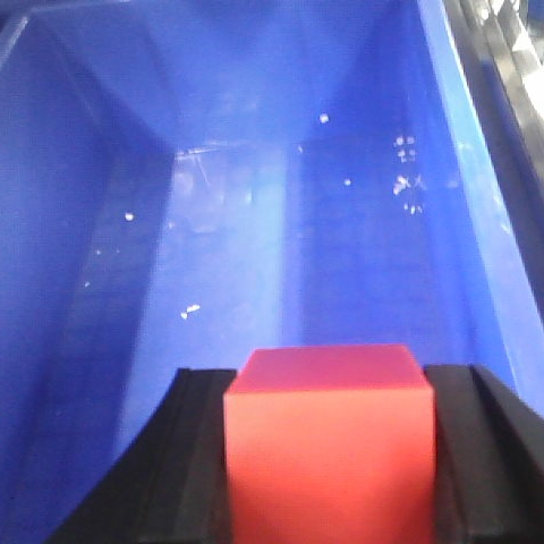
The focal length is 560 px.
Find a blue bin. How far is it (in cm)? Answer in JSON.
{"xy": [211, 180], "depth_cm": 57.0}
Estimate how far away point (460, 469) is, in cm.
8.2
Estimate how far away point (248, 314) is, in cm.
46.3
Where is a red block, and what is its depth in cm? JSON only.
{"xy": [330, 425], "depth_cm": 9.2}
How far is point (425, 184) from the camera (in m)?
0.517
